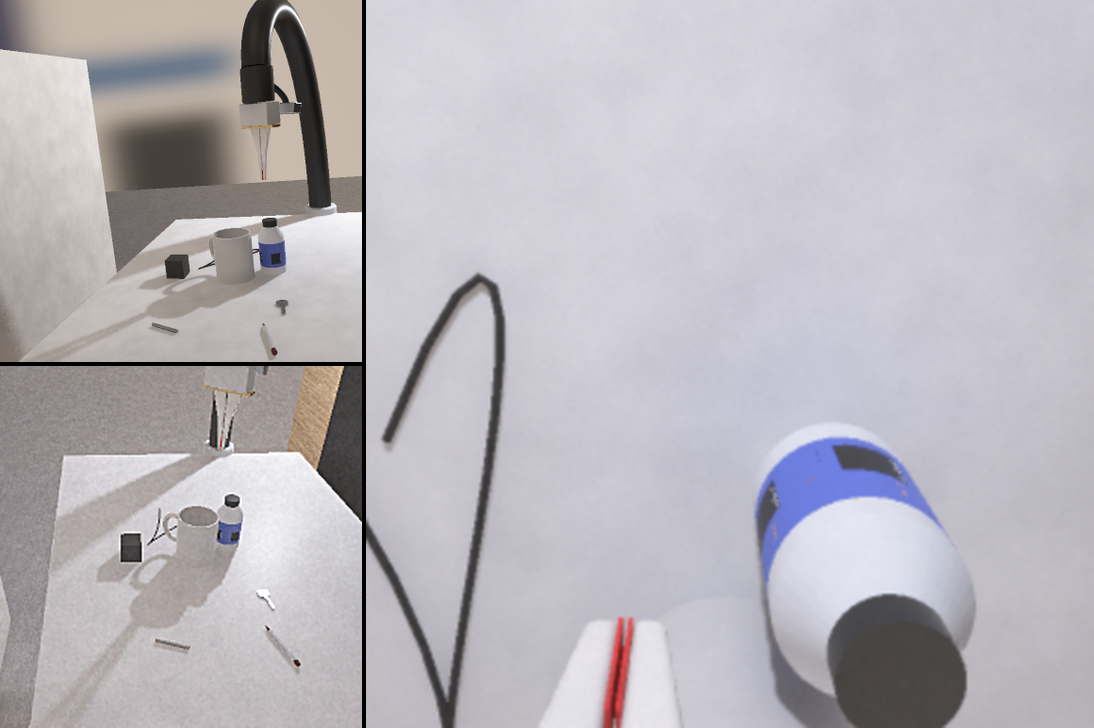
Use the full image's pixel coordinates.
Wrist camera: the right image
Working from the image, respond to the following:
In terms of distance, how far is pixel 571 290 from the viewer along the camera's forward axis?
31.4cm

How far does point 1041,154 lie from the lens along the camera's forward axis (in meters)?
0.310

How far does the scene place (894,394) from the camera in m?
0.327

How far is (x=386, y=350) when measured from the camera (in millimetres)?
316

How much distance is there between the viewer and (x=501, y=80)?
29.7 cm

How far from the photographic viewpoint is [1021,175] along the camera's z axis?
1.021ft

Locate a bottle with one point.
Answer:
[864,583]
